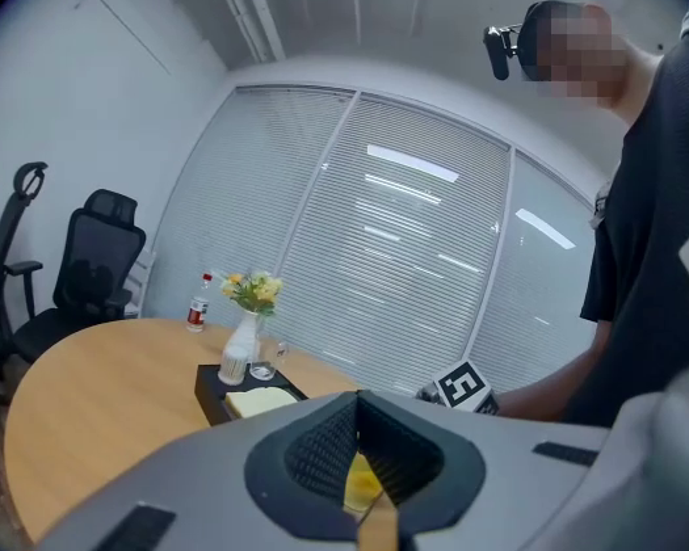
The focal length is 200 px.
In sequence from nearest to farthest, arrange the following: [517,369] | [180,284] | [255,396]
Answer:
[255,396] < [517,369] < [180,284]

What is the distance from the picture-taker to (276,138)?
1.143 metres

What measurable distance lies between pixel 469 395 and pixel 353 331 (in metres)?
0.811

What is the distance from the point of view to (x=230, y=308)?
102.4cm

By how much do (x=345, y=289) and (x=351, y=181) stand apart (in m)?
0.601

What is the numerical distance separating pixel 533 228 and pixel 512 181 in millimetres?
322

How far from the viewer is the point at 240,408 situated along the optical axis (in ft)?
0.969

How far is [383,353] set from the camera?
956 millimetres

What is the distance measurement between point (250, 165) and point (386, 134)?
0.878 m

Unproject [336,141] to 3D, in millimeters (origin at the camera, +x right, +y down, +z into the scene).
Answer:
(-52, -822, 1091)

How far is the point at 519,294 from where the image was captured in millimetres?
893

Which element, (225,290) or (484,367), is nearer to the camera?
(225,290)

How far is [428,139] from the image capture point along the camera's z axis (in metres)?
1.045

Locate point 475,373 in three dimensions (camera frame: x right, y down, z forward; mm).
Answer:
(169, 125, 208)

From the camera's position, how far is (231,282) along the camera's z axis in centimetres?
49.6

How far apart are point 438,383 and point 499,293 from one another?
3.234ft

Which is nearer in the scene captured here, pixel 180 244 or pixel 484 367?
pixel 484 367

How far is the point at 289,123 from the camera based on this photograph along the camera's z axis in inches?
45.11

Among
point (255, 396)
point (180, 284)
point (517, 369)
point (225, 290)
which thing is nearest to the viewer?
point (255, 396)

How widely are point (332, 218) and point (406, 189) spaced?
1.431 ft

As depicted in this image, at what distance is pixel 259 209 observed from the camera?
3.598 ft

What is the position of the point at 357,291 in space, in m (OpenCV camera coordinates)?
(0.067, 0.084, 1.000)

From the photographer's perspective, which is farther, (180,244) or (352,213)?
(180,244)
